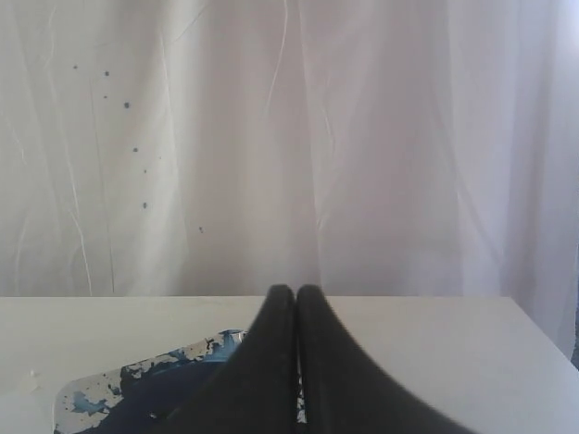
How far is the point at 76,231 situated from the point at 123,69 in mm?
328

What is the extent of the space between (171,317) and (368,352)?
31.1 cm

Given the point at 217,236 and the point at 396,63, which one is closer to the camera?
the point at 396,63

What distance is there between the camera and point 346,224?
0.809 metres

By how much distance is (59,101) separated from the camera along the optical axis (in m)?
0.833

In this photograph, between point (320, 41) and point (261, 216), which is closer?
point (320, 41)

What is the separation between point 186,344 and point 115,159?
40.0 centimetres

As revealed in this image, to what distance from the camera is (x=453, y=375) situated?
0.546 m

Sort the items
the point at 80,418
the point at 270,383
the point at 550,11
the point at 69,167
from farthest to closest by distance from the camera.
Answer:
1. the point at 69,167
2. the point at 550,11
3. the point at 80,418
4. the point at 270,383

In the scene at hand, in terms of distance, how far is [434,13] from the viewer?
71.6 cm

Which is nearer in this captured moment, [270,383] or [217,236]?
[270,383]

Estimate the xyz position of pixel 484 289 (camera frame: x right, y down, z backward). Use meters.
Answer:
(0.340, 0.125, -0.808)

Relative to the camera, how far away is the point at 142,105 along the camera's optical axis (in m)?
0.820

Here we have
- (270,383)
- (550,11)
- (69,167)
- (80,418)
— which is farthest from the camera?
(69,167)

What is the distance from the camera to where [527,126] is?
2.424ft

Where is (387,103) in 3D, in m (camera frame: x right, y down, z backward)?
(0.163, -0.190, -0.755)

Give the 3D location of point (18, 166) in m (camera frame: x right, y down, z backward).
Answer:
(-0.520, -0.098, -0.877)

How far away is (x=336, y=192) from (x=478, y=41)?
0.328 meters

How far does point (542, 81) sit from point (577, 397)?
18.62 inches

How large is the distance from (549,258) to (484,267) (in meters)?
0.106

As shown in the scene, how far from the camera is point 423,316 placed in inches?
27.30

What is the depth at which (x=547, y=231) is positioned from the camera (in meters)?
0.775

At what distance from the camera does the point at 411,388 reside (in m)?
0.523
